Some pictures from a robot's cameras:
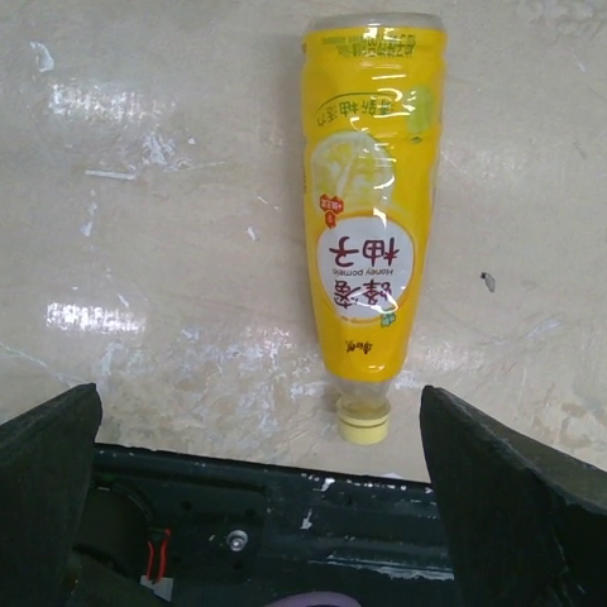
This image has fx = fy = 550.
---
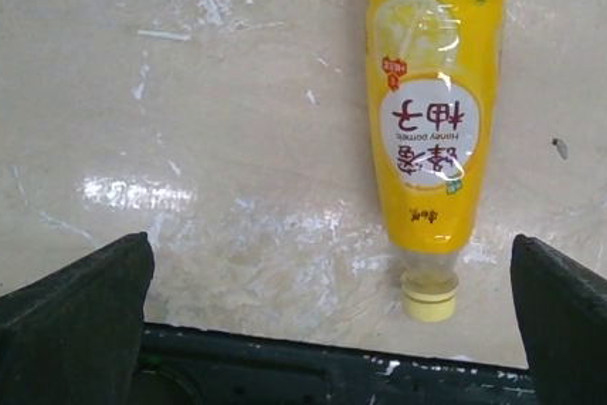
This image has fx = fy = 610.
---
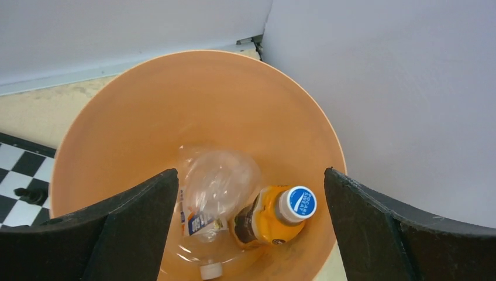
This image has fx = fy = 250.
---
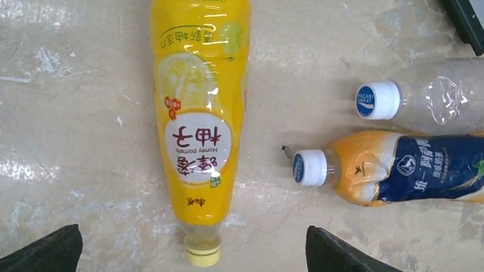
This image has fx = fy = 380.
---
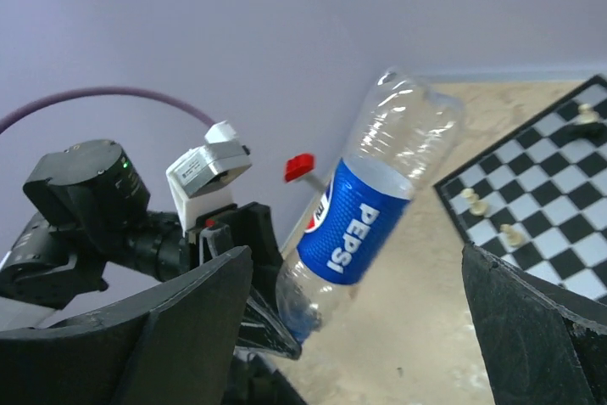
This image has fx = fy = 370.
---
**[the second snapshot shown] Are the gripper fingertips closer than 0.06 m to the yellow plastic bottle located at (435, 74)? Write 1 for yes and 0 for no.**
0

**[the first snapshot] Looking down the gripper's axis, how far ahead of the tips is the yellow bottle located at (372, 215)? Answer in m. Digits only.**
0.115

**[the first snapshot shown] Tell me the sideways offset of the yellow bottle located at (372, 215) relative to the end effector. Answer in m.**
0.046 to the right

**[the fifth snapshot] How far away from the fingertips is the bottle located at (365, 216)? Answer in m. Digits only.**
0.084

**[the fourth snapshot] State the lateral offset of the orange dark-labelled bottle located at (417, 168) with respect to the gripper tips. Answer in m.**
0.176 to the right

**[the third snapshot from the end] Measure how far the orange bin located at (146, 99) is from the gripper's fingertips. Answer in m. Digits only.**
0.166

